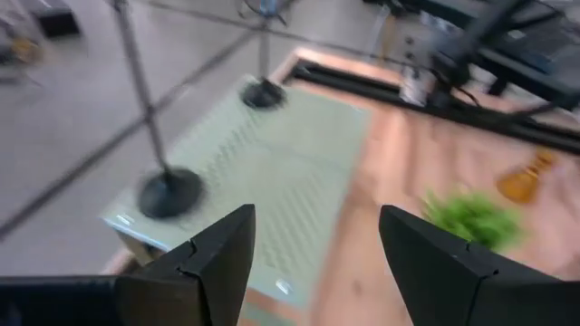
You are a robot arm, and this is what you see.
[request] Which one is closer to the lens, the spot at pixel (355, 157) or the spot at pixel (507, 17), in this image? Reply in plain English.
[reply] The spot at pixel (355, 157) is nearer the lens.
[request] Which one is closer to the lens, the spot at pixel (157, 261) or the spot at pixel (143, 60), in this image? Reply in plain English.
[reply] The spot at pixel (157, 261) is nearer the lens.
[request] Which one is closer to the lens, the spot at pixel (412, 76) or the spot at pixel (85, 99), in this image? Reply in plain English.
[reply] The spot at pixel (412, 76) is nearer the lens.
